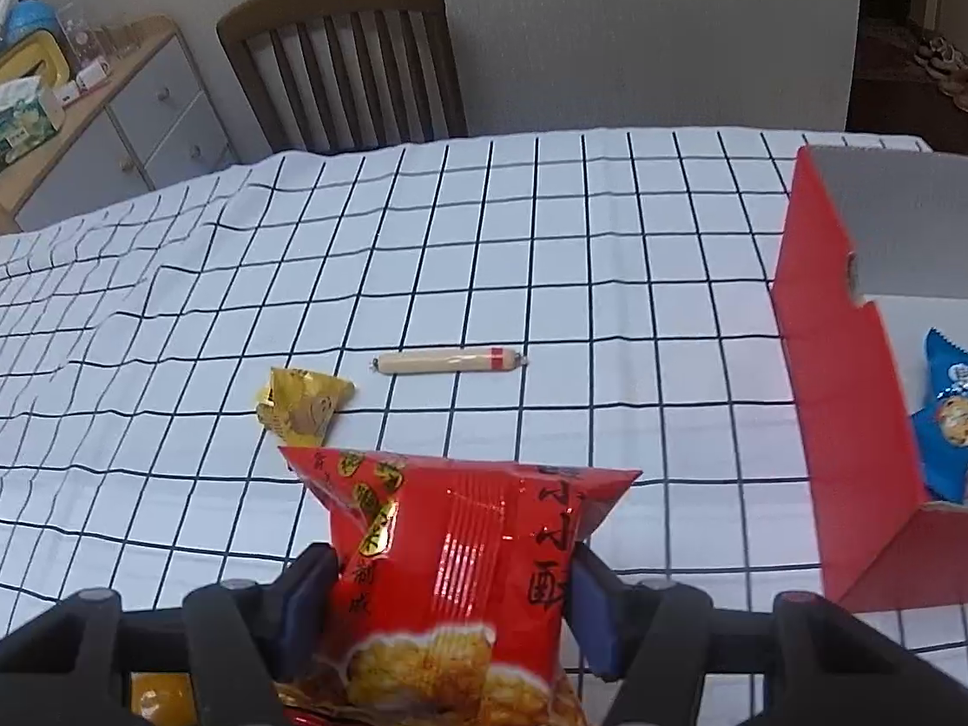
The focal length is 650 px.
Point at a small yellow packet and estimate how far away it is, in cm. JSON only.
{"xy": [297, 403], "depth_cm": 34.6}
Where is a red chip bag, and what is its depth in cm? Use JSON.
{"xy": [446, 599], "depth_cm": 12.0}
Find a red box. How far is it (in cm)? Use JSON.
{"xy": [856, 325], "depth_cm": 22.8}
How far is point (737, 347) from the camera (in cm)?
34.9
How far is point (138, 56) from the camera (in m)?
0.938
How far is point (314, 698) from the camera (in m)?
0.118
